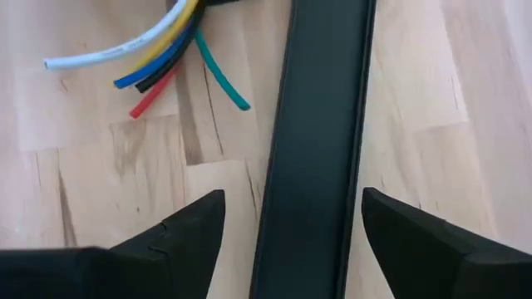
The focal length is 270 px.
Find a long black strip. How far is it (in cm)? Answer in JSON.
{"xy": [302, 253], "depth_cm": 14.9}
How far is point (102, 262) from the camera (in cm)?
3.9
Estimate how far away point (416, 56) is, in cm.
17.2
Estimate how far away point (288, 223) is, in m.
0.151
